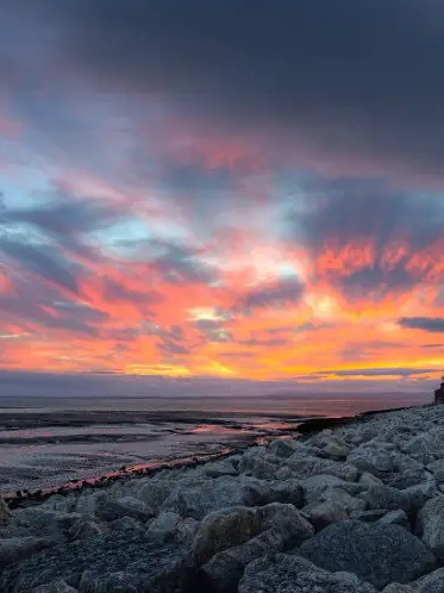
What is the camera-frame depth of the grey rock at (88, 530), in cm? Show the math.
Opposite edges: (67, 534), (104, 526)
True size across the line of sight ≈ 39.7 cm
Apparent size = √((104 - 67)² + (534 - 526)²) = 38 px
Focal length ≈ 560 px
Distance = focal length × true size / apparent size = 560 × 39.7 / 38 = 585.1 cm
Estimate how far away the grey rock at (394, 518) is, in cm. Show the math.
Opposite edges: (377, 520), (410, 527)
True size across the line of sight ≈ 32.6 cm
Apparent size = √((410 - 377)² + (527 - 520)²) = 34 px
Distance = focal length × true size / apparent size = 560 × 32.6 / 34 = 536.9 cm
